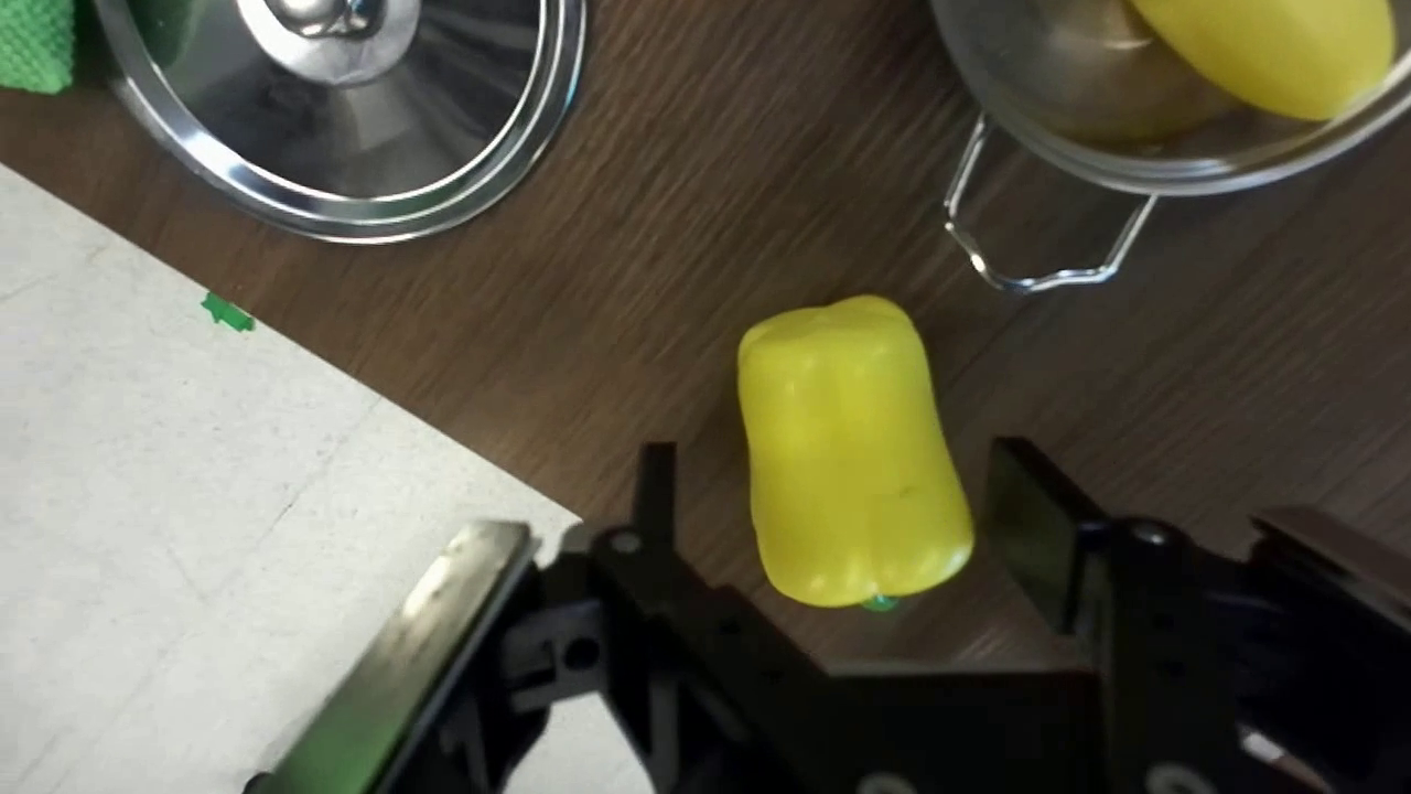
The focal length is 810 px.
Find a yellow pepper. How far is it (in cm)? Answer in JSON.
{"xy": [853, 457], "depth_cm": 16.8}
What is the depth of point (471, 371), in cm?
19.7
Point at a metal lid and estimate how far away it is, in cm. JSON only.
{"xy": [353, 210], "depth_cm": 17.7}
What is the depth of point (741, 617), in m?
0.095
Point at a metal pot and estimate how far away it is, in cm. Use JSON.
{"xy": [1090, 167], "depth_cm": 14.6}
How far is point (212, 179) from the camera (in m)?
0.174
